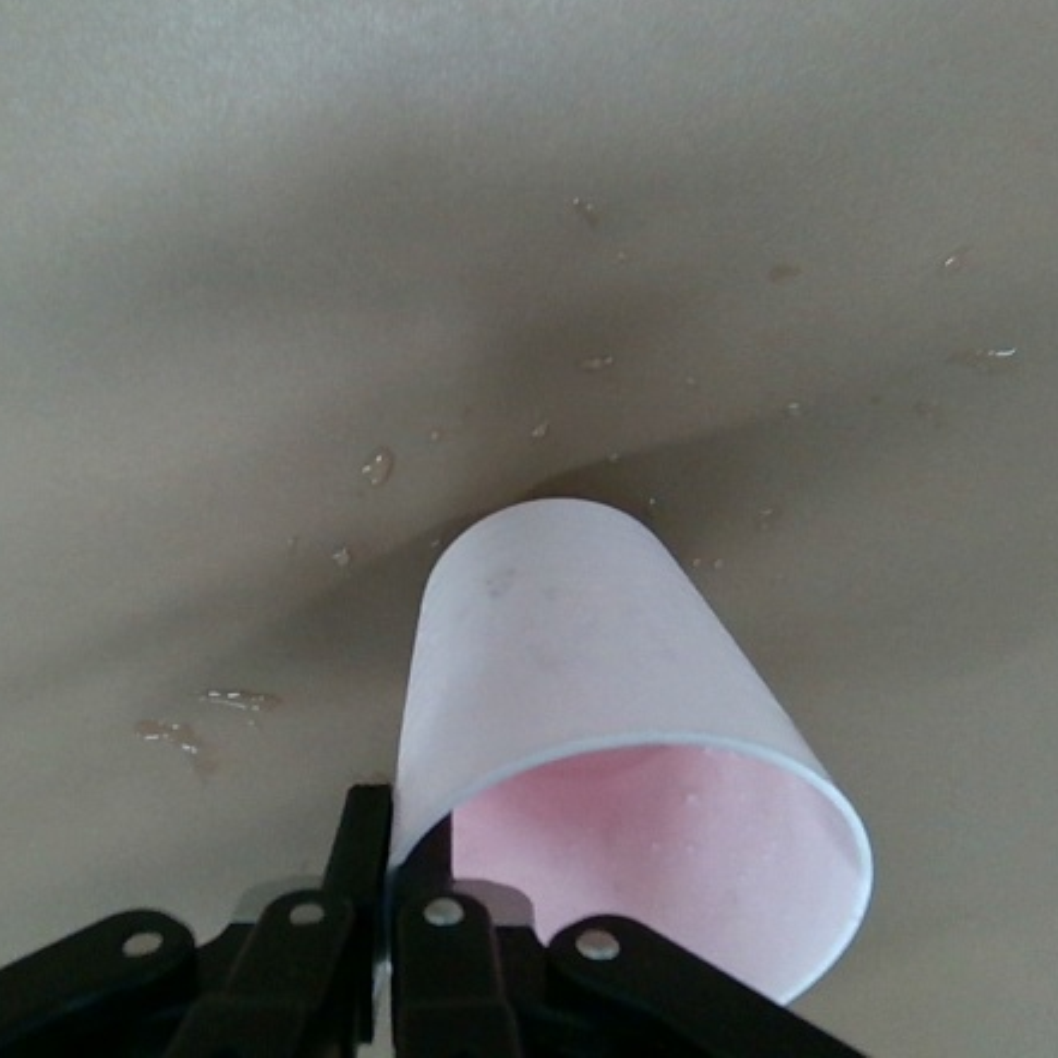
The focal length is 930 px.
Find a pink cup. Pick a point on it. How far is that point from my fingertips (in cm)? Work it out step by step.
Where the fingertips would meet: at (397, 844), depth ≈ 16.4 cm
Pink cup: at (653, 780), depth ≈ 19.6 cm
Forward = object depth - fingertip depth = 19.6 - 16.4 = 3.2 cm
Right of the fingertips ≈ 5.2 cm
Down from the fingertips ≈ -0.1 cm
Total distance = √(forward² + right² + down²) = √(3.2² + 5.2² + (-0.1)²) = 6.1 cm
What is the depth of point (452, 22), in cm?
16.5
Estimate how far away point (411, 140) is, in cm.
17.3
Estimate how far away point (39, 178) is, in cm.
17.4
